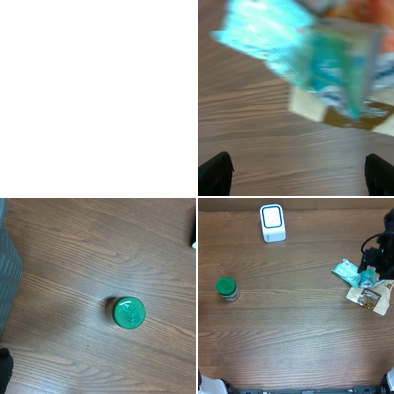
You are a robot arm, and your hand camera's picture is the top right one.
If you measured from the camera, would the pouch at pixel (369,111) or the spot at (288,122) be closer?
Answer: Closer: the pouch at pixel (369,111)
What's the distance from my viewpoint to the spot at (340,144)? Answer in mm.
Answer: 252 mm.
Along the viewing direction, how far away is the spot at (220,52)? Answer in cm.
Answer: Close to 22.7 cm.
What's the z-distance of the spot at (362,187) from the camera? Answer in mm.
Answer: Looks like 284 mm.
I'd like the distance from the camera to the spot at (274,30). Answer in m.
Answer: Looks like 0.177 m.
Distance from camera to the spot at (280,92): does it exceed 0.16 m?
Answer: Yep.
